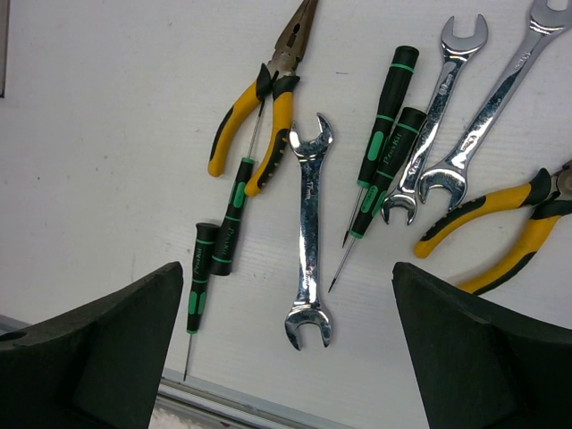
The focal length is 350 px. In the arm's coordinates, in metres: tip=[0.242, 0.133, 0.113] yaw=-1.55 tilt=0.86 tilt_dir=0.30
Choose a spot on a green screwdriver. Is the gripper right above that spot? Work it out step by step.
Green screwdriver: at (402, 140)
Going straight down, the gripper lands at: (337, 243)
Error right in the picture ≈ 0.048 m
Error up in the picture ≈ 0.072 m
Picture right, in the arm's axes = (cos(yaw), sin(yaw)) = (cos(-1.55), sin(-1.55)) = (0.021, -1.000)
Picture up, in the arm's axes = (-sin(yaw), cos(yaw)) = (1.000, 0.021)
Move = error right · picture right + error up · picture up = 0.048 · (0.021, -1.000) + 0.072 · (1.000, 0.021) = (0.073, -0.046) m
Target = tip + move = (0.242, 0.133) + (0.073, -0.046) = (0.315, 0.087) m
Length of the move = √(0.073² + (-0.046)²) = 0.086 m
Lined up (within 0.02 m)? 0.086 ≥ 0.02, so no
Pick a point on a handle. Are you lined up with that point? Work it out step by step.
Handle: at (531, 194)
Going straight down, the gripper lands at: (337, 243)
Error right in the picture ≈ 0.125 m
Error up in the picture ≈ 0.033 m
Picture right, in the arm's axes = (cos(yaw), sin(yaw)) = (cos(-1.55), sin(-1.55)) = (0.021, -1.000)
Picture up, in the arm's axes = (-sin(yaw), cos(yaw)) = (1.000, 0.021)
Move = error right · picture right + error up · picture up = 0.125 · (0.021, -1.000) + 0.033 · (1.000, 0.021) = (0.036, -0.124) m
Target = tip + move = (0.242, 0.133) + (0.036, -0.124) = (0.278, 0.009) m
Length of the move = √(0.036² + (-0.124)²) = 0.129 m
Lined up (within 0.02 m)? 0.129 ≥ 0.02, so no
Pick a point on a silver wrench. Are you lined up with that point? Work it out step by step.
Silver wrench: at (458, 49)
Going straight down, the gripper lands at: (337, 243)
Error right in the picture ≈ 0.084 m
Error up in the picture ≈ 0.132 m
Picture right, in the arm's axes = (cos(yaw), sin(yaw)) = (cos(-1.55), sin(-1.55)) = (0.021, -1.000)
Picture up, in the arm's axes = (-sin(yaw), cos(yaw)) = (1.000, 0.021)
Move = error right · picture right + error up · picture up = 0.084 · (0.021, -1.000) + 0.132 · (1.000, 0.021) = (0.134, -0.081) m
Target = tip + move = (0.242, 0.133) + (0.134, -0.081) = (0.376, 0.052) m
Length of the move = √(0.134² + (-0.081)²) = 0.157 m
Lined up (within 0.02 m)? 0.157 ≥ 0.02, so no
